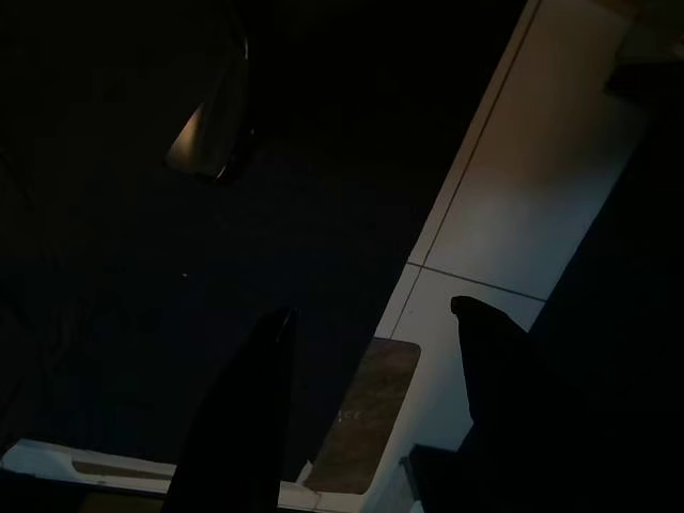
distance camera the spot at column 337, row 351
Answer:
about 73.9 centimeters
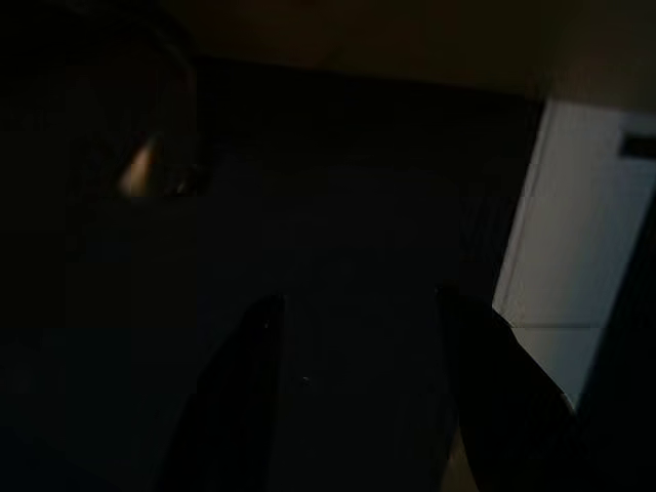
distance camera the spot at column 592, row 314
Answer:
about 86.5 centimeters
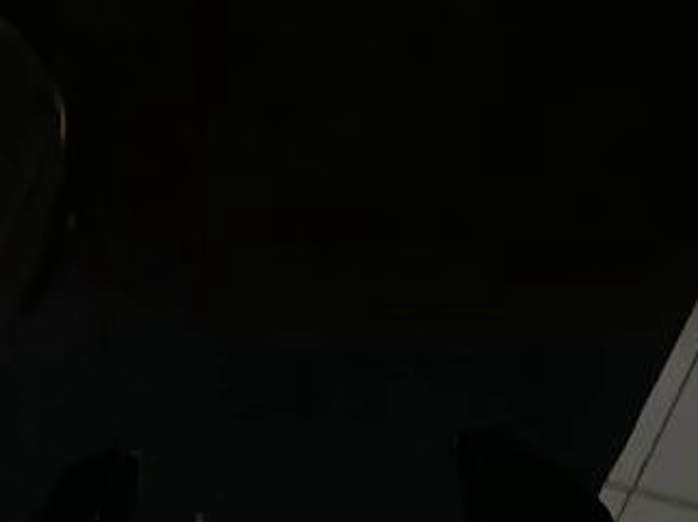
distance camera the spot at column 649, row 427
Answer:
about 77.7 centimeters
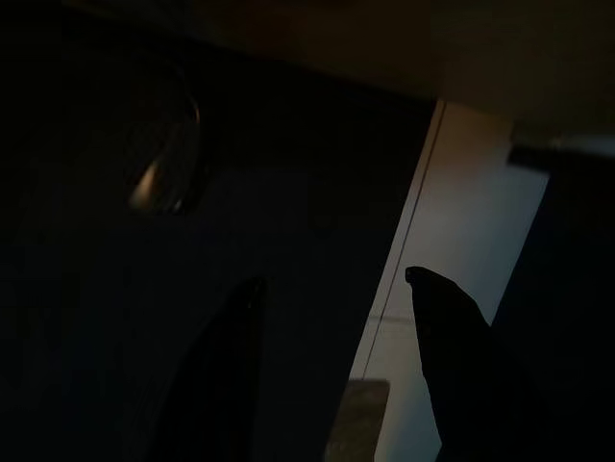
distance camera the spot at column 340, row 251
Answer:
about 68.4 centimeters
